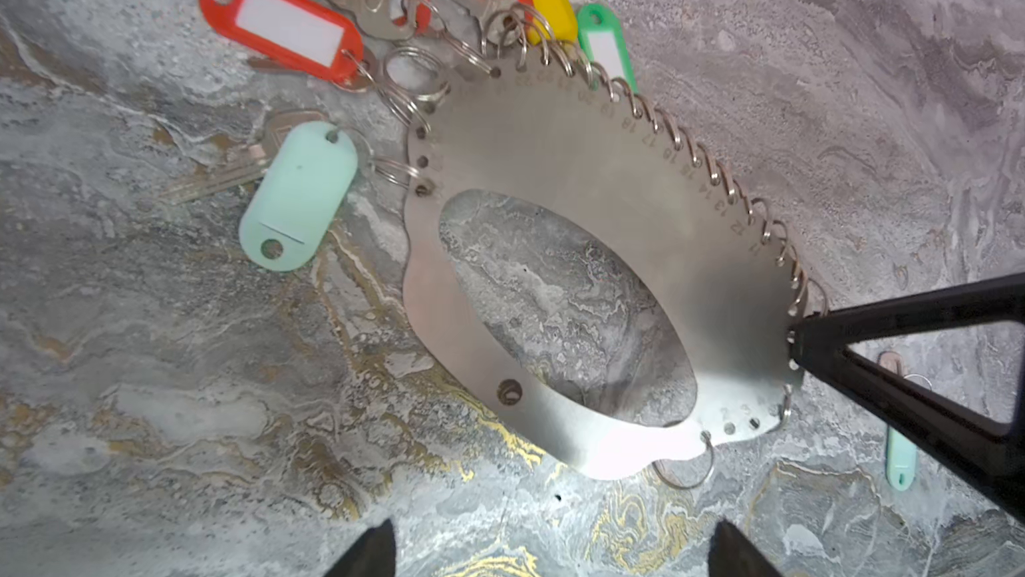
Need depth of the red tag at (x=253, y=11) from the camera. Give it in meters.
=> 0.147 meters
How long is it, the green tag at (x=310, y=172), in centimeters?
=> 5.0 centimeters
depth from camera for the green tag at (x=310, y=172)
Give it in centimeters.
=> 14.9 centimeters
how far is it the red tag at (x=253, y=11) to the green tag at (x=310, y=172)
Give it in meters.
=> 0.053 meters
